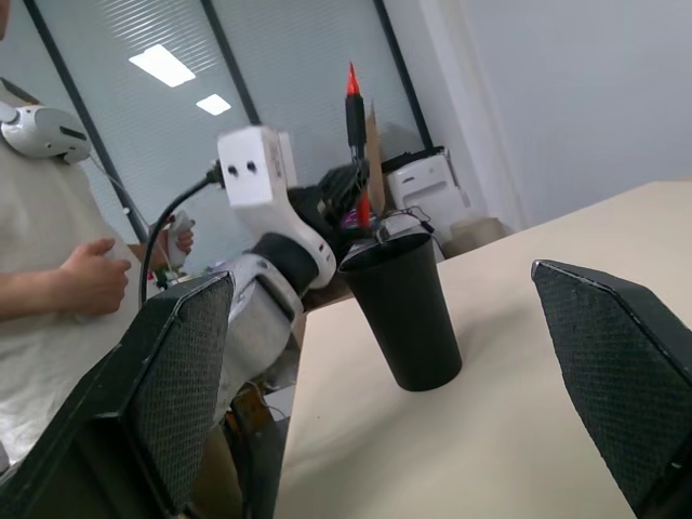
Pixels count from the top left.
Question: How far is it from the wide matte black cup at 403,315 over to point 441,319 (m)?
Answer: 0.032 metres

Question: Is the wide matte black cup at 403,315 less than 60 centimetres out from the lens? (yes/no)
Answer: Yes

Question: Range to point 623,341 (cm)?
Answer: 6.9 centimetres

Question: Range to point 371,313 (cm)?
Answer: 34.0 centimetres

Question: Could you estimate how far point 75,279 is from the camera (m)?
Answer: 0.583 metres

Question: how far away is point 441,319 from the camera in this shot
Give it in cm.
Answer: 33.3 centimetres

